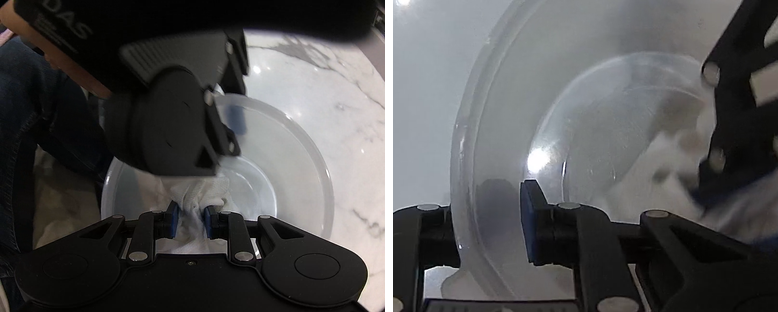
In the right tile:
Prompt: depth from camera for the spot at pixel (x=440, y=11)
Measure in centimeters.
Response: 17.2 centimeters

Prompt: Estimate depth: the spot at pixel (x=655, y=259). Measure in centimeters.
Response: 9.1 centimeters

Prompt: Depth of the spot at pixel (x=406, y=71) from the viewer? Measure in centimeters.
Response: 16.4 centimeters

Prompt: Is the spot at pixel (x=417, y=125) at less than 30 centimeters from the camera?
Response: yep

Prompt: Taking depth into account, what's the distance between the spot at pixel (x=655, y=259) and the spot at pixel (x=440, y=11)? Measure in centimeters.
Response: 14.8 centimeters

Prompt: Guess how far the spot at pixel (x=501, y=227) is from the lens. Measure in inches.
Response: 5.7 inches

